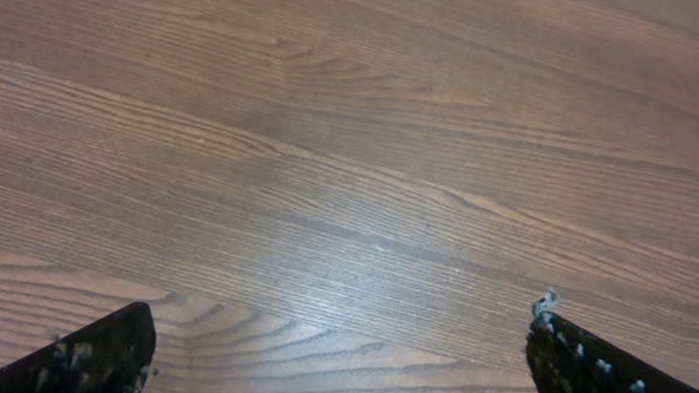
The z-distance from the camera to the spot at (102, 306) is 301 mm.
Measured from the camera, the spot at (681, 117) is 518 mm away.
The Euclidean distance from the spot at (294, 190) to the spot at (432, 333) measures 183 mm.
From the spot at (681, 117) to the spot at (152, 267) it is 669 mm.
